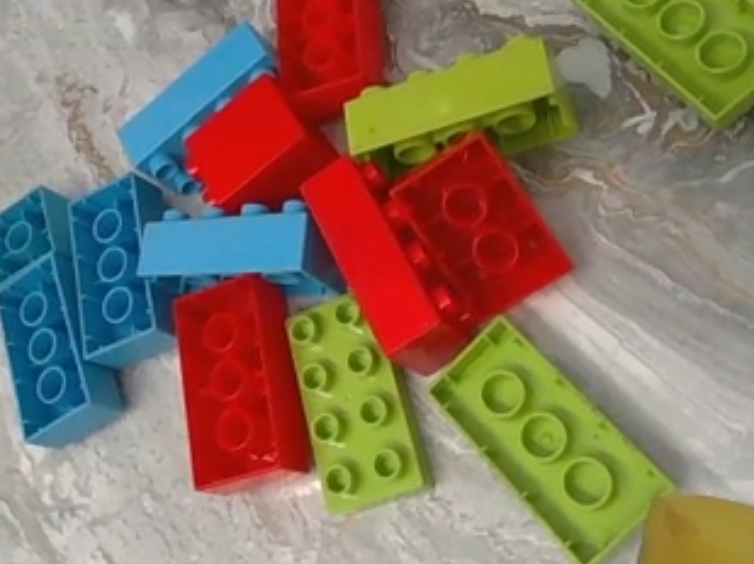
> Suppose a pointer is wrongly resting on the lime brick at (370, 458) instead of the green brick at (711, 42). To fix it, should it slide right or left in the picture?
right
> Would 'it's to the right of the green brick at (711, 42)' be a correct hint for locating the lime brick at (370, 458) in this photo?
no
